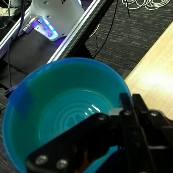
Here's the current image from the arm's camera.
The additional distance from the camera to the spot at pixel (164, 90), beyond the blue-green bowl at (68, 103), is 9.1 centimeters.
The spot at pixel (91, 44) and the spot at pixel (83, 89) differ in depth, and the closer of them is the spot at pixel (83, 89).
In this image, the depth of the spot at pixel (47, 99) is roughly 21.1 centimeters.
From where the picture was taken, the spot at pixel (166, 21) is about 151.2 centimeters away.
